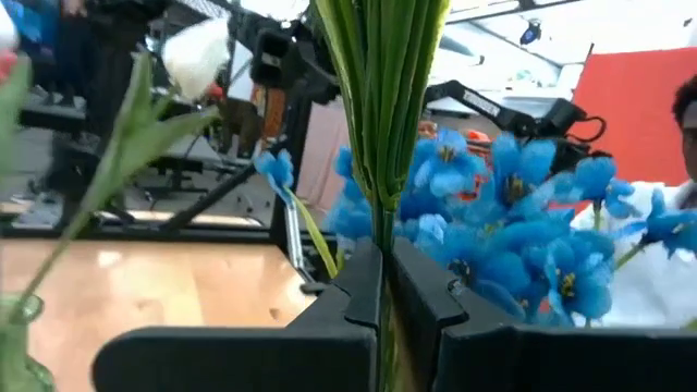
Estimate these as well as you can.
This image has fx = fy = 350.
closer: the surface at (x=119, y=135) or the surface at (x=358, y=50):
surface at (x=358, y=50)
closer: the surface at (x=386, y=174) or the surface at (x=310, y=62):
surface at (x=386, y=174)
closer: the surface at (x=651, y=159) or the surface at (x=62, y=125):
surface at (x=62, y=125)
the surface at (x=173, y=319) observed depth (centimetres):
46.5
